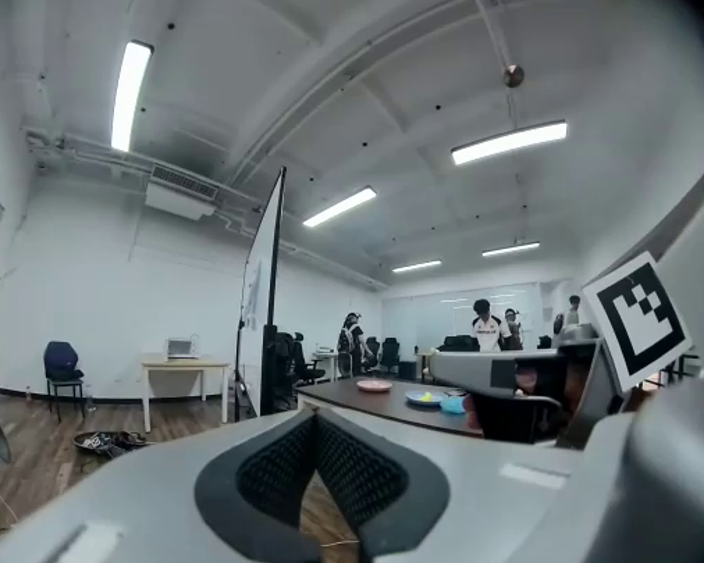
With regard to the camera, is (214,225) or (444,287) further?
(444,287)

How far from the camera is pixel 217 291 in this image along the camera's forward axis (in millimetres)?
3044

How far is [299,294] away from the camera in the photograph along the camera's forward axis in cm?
441.9

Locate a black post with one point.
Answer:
(269, 291)

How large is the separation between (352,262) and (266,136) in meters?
4.231

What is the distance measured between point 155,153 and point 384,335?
698.5 cm

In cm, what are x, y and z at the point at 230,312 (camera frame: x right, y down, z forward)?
(-205.9, 49.2, 315.7)

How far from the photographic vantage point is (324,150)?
2.816m

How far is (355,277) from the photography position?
5774 millimetres

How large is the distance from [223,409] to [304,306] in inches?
108.27

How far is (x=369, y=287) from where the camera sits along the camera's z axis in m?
6.847

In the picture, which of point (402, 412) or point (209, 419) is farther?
point (209, 419)

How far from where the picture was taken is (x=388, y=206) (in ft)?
14.040

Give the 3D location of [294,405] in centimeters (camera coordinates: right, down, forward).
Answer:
(-89.1, 200.0, 293.1)

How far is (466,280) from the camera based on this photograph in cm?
552.0

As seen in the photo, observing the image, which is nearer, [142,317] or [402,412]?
[402,412]

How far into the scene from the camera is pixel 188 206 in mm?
2396

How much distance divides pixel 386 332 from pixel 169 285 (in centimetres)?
588.4
